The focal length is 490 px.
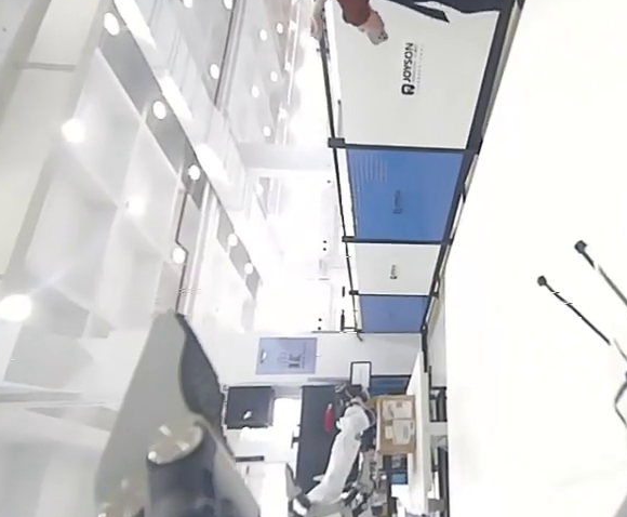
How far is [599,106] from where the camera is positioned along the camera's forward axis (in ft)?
0.901

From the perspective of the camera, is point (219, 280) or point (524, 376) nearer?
point (524, 376)

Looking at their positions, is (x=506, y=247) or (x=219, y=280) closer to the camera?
(x=506, y=247)

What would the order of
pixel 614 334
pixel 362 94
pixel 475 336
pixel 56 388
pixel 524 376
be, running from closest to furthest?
pixel 614 334, pixel 524 376, pixel 475 336, pixel 362 94, pixel 56 388

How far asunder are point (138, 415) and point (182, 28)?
5.818m

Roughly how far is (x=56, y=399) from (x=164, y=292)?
4.554ft

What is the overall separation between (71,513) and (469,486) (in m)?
4.880

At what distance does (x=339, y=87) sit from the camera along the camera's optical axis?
2.771 metres

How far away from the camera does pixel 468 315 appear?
70.4cm

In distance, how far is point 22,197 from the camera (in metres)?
4.236

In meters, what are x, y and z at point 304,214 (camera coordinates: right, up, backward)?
(-0.006, 0.472, -5.712)

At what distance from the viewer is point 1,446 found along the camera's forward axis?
167.34 inches

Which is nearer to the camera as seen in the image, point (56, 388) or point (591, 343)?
point (591, 343)

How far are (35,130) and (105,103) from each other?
31.37 inches

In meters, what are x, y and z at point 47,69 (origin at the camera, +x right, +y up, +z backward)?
(-1.754, 1.351, -4.434)

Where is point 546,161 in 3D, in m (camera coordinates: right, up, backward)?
(0.199, 0.085, -0.380)

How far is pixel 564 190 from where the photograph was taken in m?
0.337

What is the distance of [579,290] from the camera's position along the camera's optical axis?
1.000ft

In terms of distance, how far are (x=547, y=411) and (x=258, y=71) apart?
5836 millimetres

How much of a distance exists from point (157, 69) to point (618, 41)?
17.635ft

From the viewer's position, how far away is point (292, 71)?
5737 millimetres

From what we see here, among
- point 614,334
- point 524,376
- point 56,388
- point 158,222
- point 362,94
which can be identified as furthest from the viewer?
point 158,222

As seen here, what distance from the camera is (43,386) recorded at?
4276 millimetres
